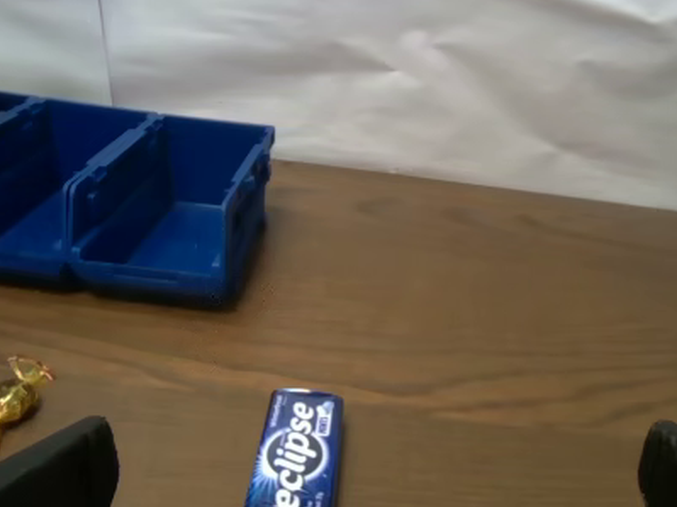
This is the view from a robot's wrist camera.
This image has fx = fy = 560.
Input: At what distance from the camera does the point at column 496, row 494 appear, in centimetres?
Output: Close to 28 cm.
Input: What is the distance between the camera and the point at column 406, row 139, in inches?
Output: 23 in, roughly.
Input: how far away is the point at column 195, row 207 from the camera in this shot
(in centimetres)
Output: About 50 cm from the camera.
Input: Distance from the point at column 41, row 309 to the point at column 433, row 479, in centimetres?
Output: The distance is about 27 cm.
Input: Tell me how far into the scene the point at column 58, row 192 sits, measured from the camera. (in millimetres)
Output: 500 mm.
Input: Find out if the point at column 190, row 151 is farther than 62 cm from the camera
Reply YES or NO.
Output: NO
